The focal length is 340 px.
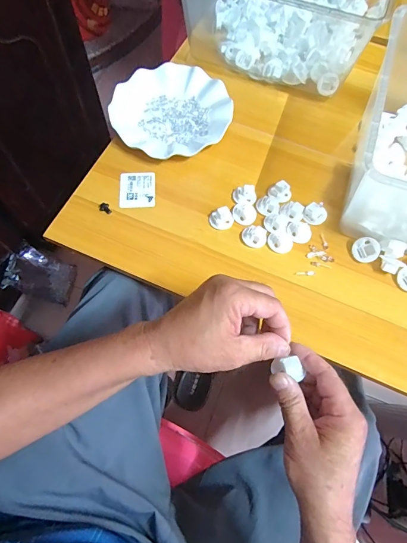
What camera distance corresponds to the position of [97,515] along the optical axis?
1.295ft

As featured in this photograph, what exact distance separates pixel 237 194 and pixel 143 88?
9.60 inches

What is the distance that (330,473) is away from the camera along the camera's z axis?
0.275 meters

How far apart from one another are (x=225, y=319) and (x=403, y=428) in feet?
2.012

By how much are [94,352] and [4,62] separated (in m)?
0.566

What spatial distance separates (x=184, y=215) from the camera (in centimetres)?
47.8

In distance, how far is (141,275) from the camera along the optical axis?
44.4 centimetres

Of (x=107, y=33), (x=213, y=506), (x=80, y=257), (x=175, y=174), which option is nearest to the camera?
(x=213, y=506)

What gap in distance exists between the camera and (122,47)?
1.298 meters

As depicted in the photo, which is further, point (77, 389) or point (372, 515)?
point (372, 515)

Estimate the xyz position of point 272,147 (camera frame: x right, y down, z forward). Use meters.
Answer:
(0.106, -0.190, 0.529)

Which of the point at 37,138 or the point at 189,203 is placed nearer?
the point at 189,203

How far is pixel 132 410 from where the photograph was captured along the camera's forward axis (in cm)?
45.0

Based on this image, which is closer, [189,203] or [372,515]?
[189,203]

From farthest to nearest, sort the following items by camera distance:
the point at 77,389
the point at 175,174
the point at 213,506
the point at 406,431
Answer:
1. the point at 406,431
2. the point at 175,174
3. the point at 213,506
4. the point at 77,389

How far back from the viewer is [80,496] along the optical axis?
1.275ft

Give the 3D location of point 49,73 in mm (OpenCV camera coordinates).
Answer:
(-306, -394, 685)

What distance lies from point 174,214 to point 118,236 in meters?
0.082

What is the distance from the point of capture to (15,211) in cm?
79.6

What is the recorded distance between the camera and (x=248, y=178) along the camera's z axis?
0.508m

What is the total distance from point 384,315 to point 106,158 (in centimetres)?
43.9

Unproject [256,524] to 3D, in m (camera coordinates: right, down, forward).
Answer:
(0.062, 0.296, 0.404)

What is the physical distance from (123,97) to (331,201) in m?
0.355
